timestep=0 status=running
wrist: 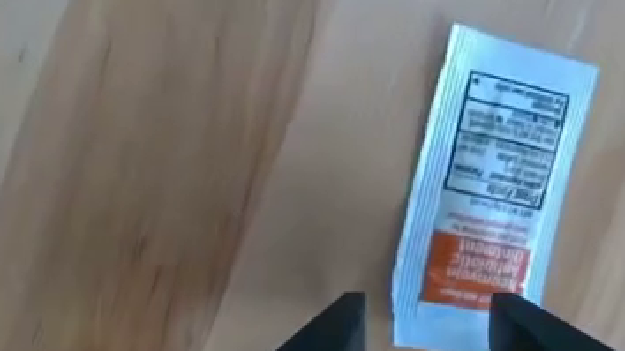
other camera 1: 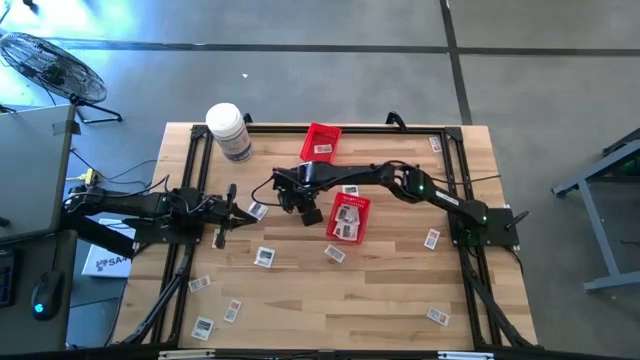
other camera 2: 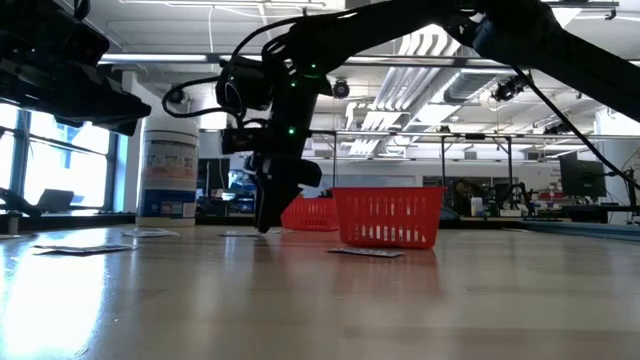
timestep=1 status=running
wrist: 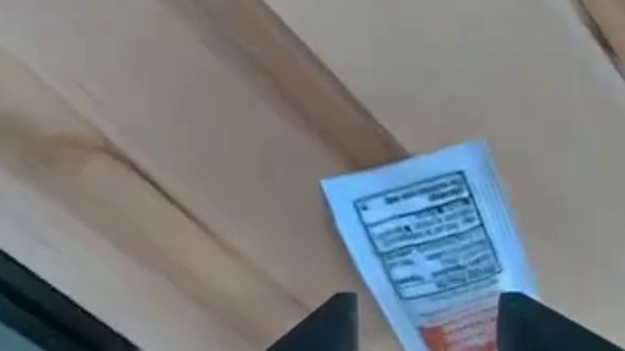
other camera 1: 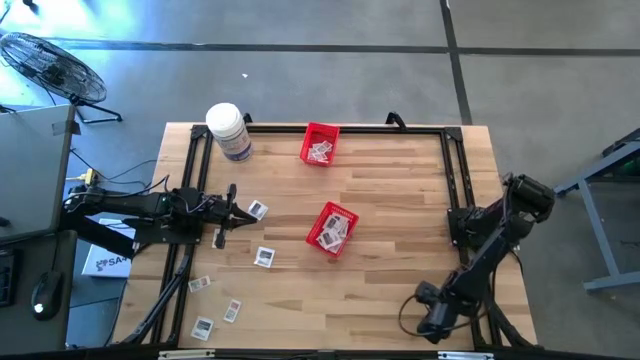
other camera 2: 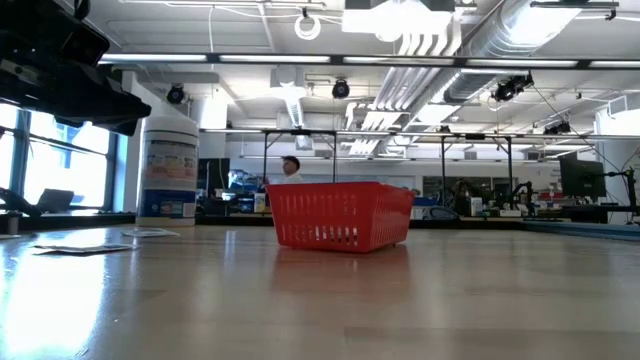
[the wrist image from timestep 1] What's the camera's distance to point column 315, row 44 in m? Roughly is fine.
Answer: 0.12 m, roughly.
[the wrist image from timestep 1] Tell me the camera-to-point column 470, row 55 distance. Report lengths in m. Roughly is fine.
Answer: Maybe 0.11 m.
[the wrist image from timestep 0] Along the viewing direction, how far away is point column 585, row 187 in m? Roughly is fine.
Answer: About 0.12 m.
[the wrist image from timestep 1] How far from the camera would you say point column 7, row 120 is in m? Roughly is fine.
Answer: Approximately 0.16 m.
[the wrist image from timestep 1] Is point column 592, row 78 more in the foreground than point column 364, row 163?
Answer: yes
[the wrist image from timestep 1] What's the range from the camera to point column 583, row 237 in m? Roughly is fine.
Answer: Roughly 0.12 m.
